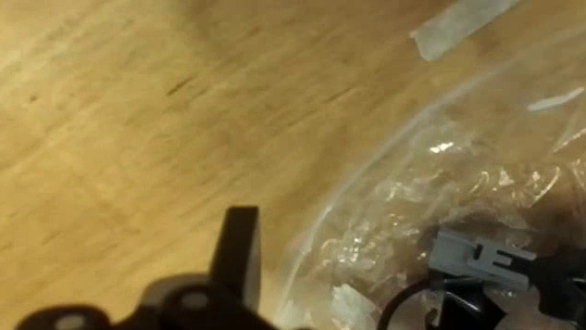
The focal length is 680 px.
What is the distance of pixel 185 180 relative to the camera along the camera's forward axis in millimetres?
255

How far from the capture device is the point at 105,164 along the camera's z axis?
25.0 centimetres

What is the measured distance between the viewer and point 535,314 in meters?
0.270

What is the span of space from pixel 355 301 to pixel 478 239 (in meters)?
0.057

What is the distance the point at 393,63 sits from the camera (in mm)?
235

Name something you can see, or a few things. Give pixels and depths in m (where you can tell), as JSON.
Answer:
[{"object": "bag", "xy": [567, 100], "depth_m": 0.246}, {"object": "cable", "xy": [480, 260]}]

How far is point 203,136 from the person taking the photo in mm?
246

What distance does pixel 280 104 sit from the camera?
9.49 inches

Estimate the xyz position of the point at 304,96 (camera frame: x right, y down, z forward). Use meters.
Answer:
(0.004, -0.024, 0.240)

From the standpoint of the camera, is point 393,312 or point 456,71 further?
point 393,312

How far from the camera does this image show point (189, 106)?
0.240 m

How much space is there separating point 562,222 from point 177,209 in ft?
0.509

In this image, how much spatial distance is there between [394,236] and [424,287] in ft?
0.080

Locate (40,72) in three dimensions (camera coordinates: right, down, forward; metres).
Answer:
(-0.084, -0.031, 0.231)

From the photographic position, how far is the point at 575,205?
0.269 meters

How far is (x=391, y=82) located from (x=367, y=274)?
83 millimetres

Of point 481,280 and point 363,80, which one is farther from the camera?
point 481,280

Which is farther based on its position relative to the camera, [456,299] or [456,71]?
[456,299]
